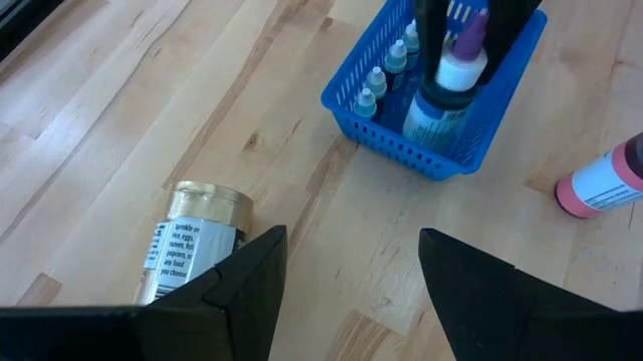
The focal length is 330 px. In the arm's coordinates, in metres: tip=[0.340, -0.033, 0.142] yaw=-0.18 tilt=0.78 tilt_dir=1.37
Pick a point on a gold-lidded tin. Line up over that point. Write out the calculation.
Gold-lidded tin: at (208, 215)
Going straight down, the gripper lands at: (334, 289)
Offset right in the picture ~ -0.080 m
Offset up in the picture ~ 0.036 m
Picture right, in the arm's axes = (cos(yaw), sin(yaw)) = (cos(-0.18), sin(-0.18)) = (0.984, -0.179)
Picture up, in the arm's axes = (-sin(yaw), cos(yaw)) = (0.179, 0.984)
Move = offset right * picture right + offset up * picture up = -0.080 * (0.984, -0.179) + 0.036 * (0.179, 0.984) = (-0.072, 0.050) m
Goal = tip + move = (0.340, -0.033) + (-0.072, 0.050) = (0.268, 0.017) m
Distance to move = sqrt((-0.072)**2 + 0.050**2) = 0.088 m
Lined up before moving (within 0.02 m)? 0.088 >= 0.02, so no
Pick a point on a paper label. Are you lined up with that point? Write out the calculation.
Paper label: at (601, 190)
Going straight down, the gripper lands at: (334, 289)
Offset right in the picture ~ 0.171 m
Offset up in the picture ~ 0.055 m
Picture right, in the arm's axes = (cos(yaw), sin(yaw)) = (cos(-0.18), sin(-0.18)) = (0.984, -0.179)
Picture up, in the arm's axes = (-sin(yaw), cos(yaw)) = (0.179, 0.984)
Move = offset right * picture right + offset up * picture up = 0.171 * (0.984, -0.179) + 0.055 * (0.179, 0.984) = (0.178, 0.024) m
Goal = tip + move = (0.340, -0.033) + (0.178, 0.024) = (0.518, -0.009) m
Distance to move = sqrt(0.178**2 + 0.024**2) = 0.180 m
Lined up (within 0.02 m)? 0.180 >= 0.02, so no
